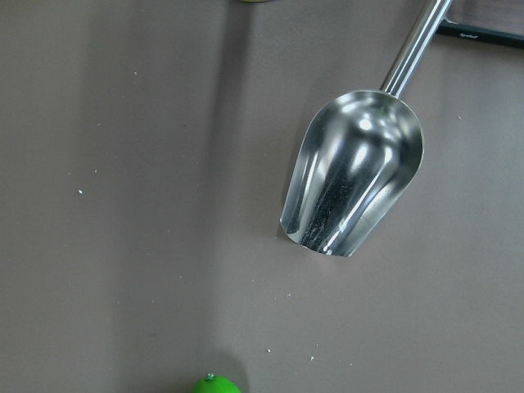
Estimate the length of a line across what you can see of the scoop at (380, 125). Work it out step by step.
Real span ≈ 8.3 cm
Endpoints: (337, 97), (423, 154)
Span in the image = √((423 - 337)² + (154 - 97)²) = 103 px
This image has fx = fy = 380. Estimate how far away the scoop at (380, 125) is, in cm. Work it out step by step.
Depth = focal length × real span / span in the image = 380 × 8.3 / 103 = 30.6 cm
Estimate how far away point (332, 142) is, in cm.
31.9
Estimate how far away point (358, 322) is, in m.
0.35
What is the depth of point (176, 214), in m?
0.35
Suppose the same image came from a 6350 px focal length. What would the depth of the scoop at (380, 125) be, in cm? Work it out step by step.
Depth = focal length × real span / span in the image = 6350 × 8.3 / 103 = 511.7 cm
